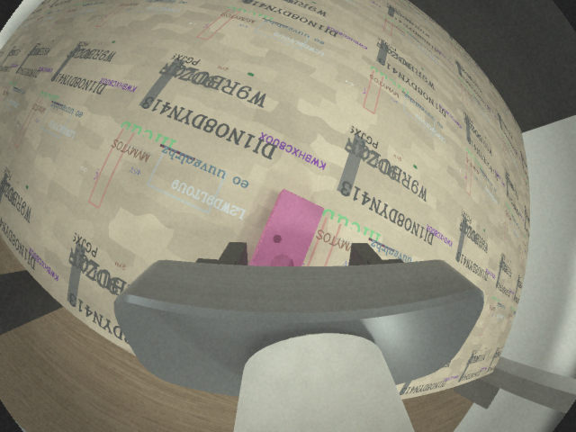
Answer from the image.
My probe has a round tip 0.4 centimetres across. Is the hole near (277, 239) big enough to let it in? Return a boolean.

true

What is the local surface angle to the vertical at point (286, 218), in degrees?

90

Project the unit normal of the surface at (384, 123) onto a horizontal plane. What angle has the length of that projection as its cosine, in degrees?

90

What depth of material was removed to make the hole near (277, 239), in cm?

0.4

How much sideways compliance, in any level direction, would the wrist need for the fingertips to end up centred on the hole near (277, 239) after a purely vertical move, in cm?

1.6

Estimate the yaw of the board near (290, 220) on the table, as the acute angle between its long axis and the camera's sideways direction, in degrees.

67

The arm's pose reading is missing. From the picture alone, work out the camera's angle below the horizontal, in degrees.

76

